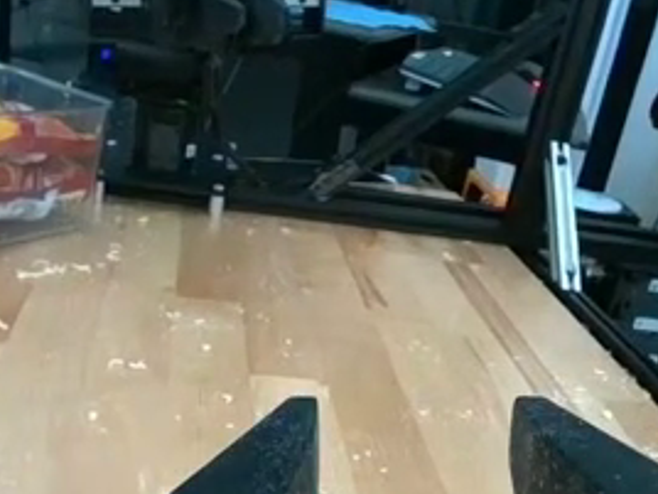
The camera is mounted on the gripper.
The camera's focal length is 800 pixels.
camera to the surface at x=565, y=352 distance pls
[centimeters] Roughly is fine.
59 centimeters
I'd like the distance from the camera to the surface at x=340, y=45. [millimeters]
1226 millimeters
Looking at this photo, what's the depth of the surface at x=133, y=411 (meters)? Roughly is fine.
0.42 meters
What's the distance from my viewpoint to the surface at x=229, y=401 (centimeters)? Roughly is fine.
44 centimeters
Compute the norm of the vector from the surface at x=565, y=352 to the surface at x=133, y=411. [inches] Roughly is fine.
13 inches
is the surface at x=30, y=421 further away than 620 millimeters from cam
No
